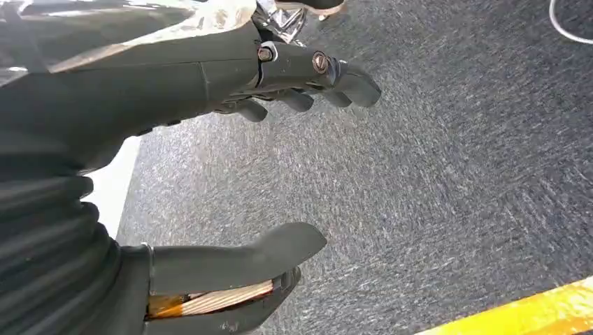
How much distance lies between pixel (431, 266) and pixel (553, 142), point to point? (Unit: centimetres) 31.5 cm
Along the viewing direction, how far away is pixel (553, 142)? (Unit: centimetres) 53.5 cm
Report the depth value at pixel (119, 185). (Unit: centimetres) 162.7 cm
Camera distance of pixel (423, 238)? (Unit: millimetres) 596 mm
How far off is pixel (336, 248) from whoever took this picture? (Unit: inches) 27.4 in
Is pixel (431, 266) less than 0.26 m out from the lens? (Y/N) N
